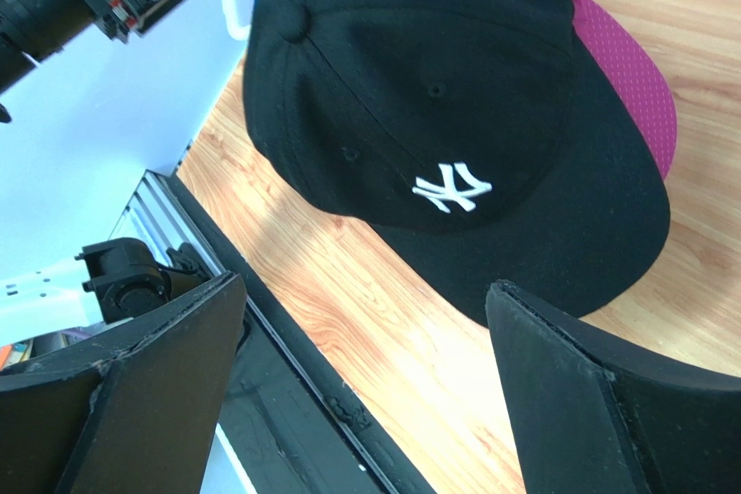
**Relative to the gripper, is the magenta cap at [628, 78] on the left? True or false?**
false

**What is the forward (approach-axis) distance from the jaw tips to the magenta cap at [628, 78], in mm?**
159 millimeters

